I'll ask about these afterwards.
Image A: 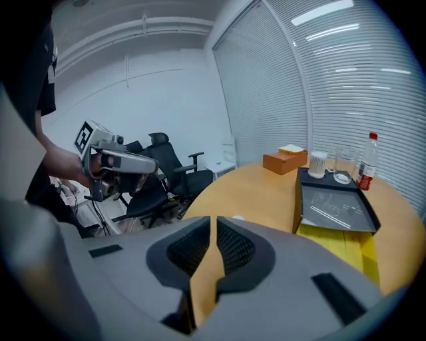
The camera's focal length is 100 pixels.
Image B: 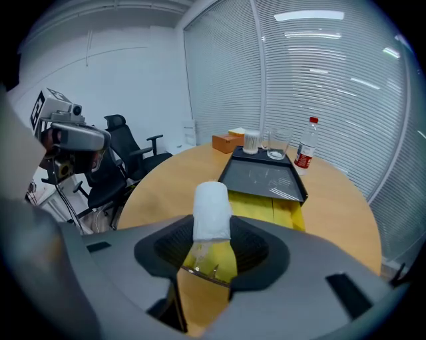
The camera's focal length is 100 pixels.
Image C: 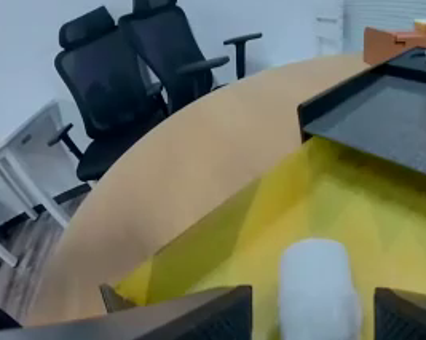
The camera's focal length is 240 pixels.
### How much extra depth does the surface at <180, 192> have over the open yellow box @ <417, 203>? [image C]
14.1 centimetres

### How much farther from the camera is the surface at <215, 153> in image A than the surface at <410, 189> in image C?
163.2 centimetres

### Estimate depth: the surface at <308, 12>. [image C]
140.1 centimetres

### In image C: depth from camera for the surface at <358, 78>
18.9 centimetres

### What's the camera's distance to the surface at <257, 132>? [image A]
107.3 centimetres

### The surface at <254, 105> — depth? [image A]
97.2 centimetres

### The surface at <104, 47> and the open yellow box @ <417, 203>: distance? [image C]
174.1 centimetres

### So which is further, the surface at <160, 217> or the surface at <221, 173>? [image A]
the surface at <221, 173>

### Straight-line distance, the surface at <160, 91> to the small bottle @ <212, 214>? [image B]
178.2 centimetres

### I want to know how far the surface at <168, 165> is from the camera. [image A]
116.3 centimetres

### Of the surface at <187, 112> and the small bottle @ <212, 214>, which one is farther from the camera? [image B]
the surface at <187, 112>

